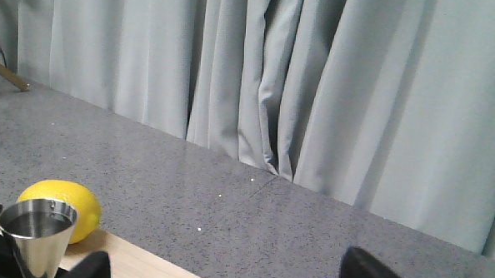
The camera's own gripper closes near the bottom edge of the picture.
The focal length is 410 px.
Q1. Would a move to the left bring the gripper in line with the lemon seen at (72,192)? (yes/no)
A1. Yes

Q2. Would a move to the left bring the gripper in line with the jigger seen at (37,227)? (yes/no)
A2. Yes

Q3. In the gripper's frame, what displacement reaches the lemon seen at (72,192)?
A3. Shift 0.155 metres left, 0.096 metres down and 0.276 metres forward.

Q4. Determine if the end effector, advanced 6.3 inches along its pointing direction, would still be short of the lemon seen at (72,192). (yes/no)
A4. Yes

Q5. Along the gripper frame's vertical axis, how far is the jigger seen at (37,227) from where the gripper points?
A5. It's 0.064 metres down.

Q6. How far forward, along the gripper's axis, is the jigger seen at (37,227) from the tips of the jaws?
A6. Around 0.147 metres forward.

